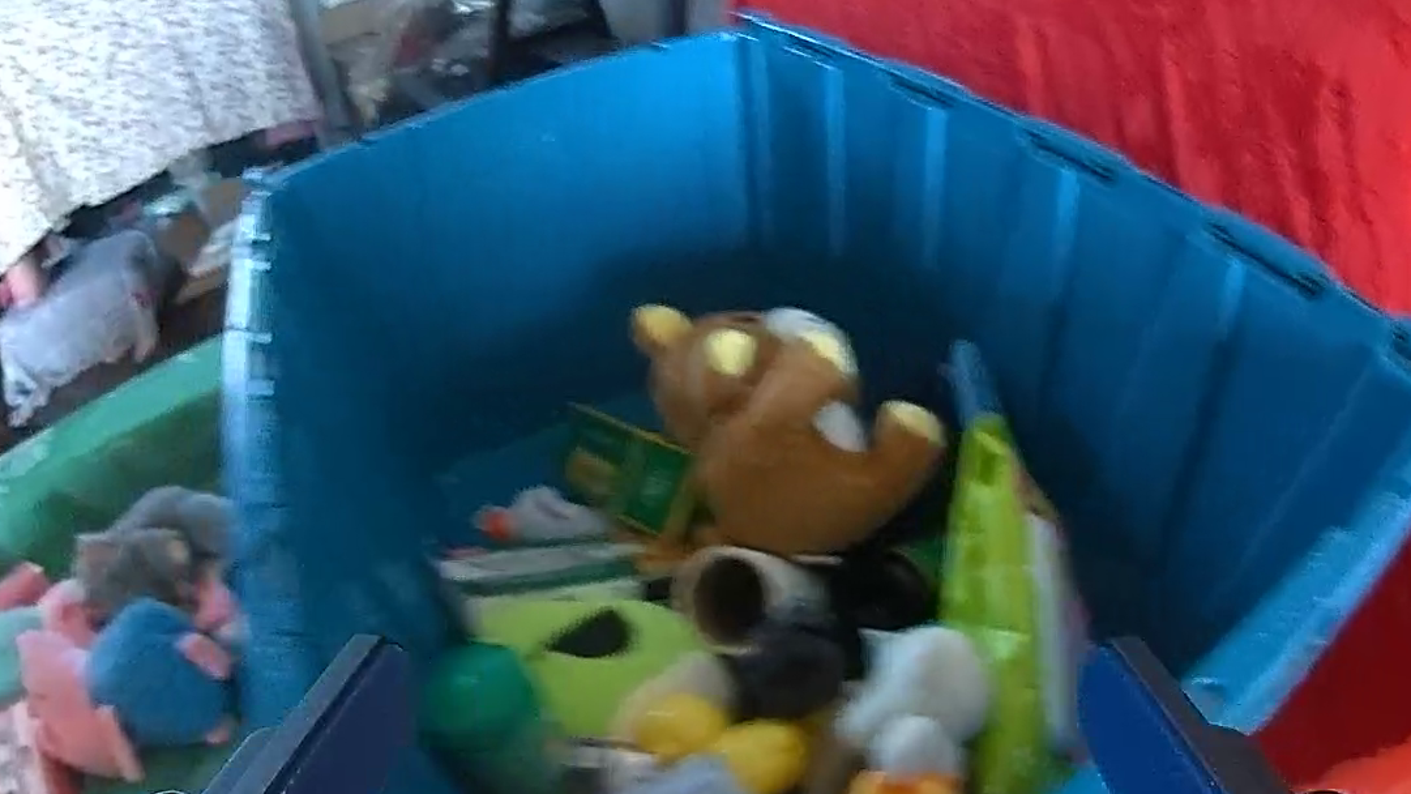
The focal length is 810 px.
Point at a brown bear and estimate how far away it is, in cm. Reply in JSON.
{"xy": [760, 389], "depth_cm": 36.9}
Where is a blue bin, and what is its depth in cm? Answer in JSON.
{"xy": [1238, 436], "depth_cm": 32.0}
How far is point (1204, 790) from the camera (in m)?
0.07
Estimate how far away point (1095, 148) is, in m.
0.35
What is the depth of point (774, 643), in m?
0.28
